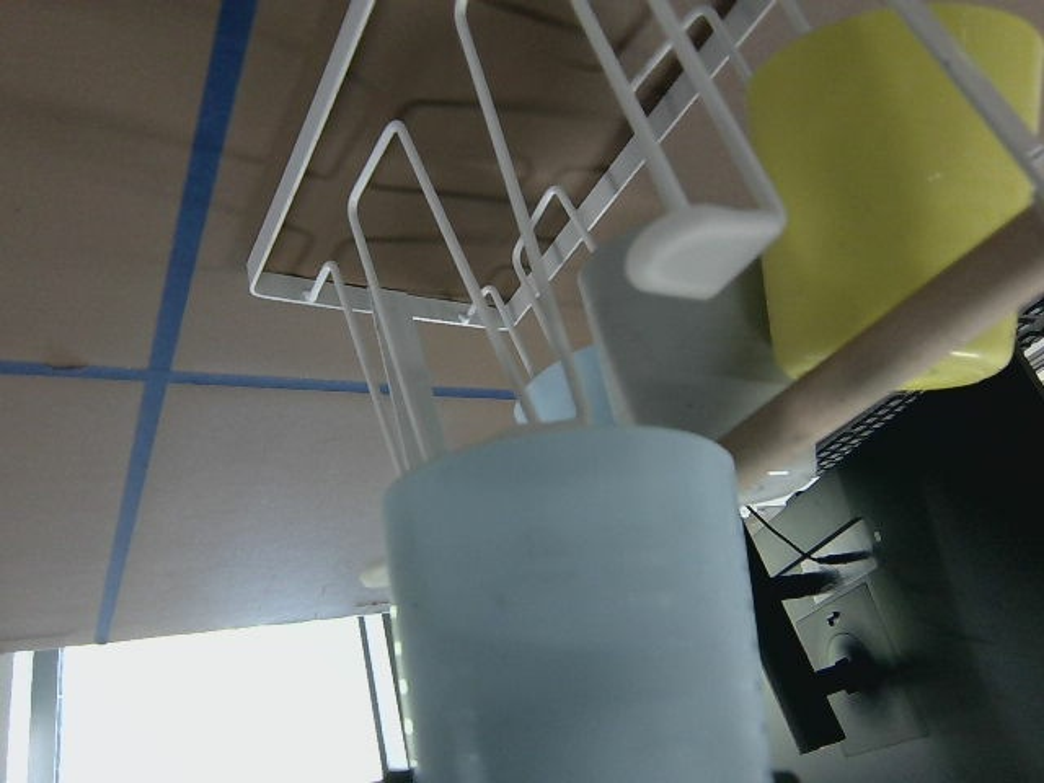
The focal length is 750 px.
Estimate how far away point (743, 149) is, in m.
0.14
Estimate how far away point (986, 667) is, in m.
0.52
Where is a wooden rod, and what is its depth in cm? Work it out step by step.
Pixel: (999, 278)
Endpoints: (871, 325), (909, 378)
Span in the image = sqrt((909 - 871)^2 + (378 - 325)^2) = 65 px
Real span ≈ 1.2 cm
Distance = focal length * real span / span in the image = 750 * 1.2 / 65 = 13.8 cm
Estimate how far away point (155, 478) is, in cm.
44.0
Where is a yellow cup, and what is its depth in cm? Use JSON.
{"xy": [893, 178], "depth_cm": 17.5}
